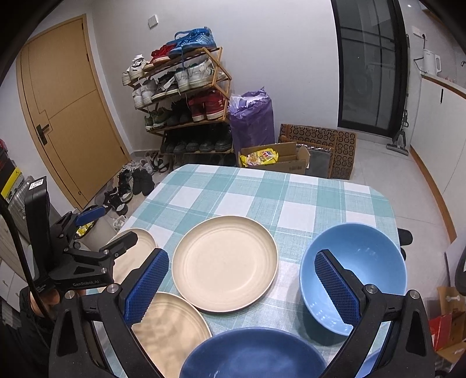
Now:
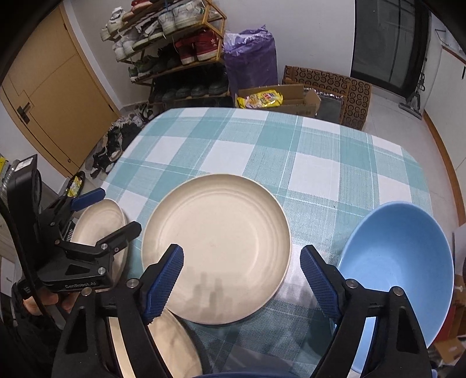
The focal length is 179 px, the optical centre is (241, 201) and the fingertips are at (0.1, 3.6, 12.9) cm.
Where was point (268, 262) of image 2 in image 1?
[262, 273]
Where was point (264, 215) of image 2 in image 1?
[260, 243]
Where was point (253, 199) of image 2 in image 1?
[252, 232]
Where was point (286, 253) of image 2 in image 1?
[274, 267]
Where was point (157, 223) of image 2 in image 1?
[182, 250]
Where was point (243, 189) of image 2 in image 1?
[245, 226]
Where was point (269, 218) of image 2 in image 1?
[264, 245]
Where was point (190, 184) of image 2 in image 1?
[207, 223]
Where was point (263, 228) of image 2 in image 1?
[260, 251]
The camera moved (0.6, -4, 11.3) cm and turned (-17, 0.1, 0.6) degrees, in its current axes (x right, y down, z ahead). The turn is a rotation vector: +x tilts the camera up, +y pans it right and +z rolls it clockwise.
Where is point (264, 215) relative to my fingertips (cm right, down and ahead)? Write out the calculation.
Same point in image 1: (260, 243)
Lens distortion: small
Without the rotation = (260, 243) rotated by (17, -0.1, -0.6) degrees = (259, 189)
Disparity in y = 189 - 215 = -26 px
Pixels from centre = 189 - 201 = -12 px
Depth = (focal length * move down - pixels from centre * move ahead) / disparity = (179 * (-4) - (-12) * 11.3) / (-26) = (-716 - (-135.6)) / (-26) = -580.4 / (-26) = 22.3 cm
Right of the camera = (x - centre x) * depth / focal length = (264 - 241) * 22.3 / 179 = 2.9 cm
Down from the camera = (y - centre y) * depth / focal length = (215 - 201) * 22.3 / 179 = 1.7 cm
Offset = (right, down, depth) - fingertips = (2.9, 1.7, 22.3) - (0.1, 3.6, 12.9) = (2.8, -1.9, 9.4) cm
Is that point where the fingertips would close? no
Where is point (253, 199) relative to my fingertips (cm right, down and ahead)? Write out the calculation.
Same point in image 1: (252, 232)
Lens distortion: too large to triangulate
Depth ~ 23.7 cm
Right of the camera = (x - centre x) * depth / focal length = (253 - 241) * 23.7 / 179 = 1.6 cm
Down from the camera = (y - centre y) * depth / focal length = (199 - 201) * 23.7 / 179 = -0.3 cm
Offset = (right, down, depth) - fingertips = (1.6, -0.3, 23.7) - (0.1, 3.6, 12.9) = (1.5, -3.9, 10.8) cm
Is that point where the fingertips would close? no
